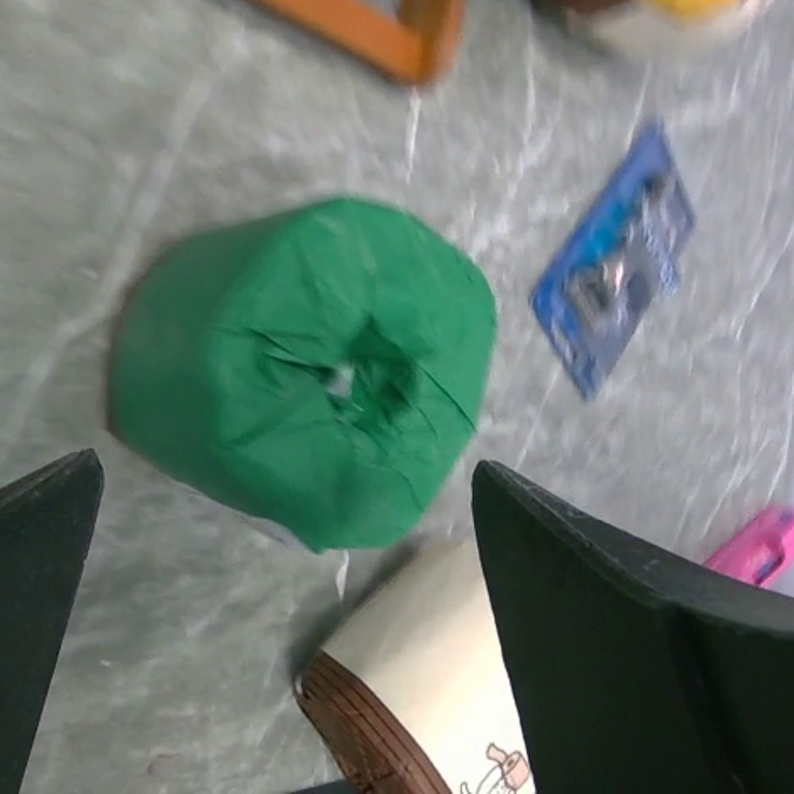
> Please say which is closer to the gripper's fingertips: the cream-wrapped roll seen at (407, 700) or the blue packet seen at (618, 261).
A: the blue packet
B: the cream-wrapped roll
B
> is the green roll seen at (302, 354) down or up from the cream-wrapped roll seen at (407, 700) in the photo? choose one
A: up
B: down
A
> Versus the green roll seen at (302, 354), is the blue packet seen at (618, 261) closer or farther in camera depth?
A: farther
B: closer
A
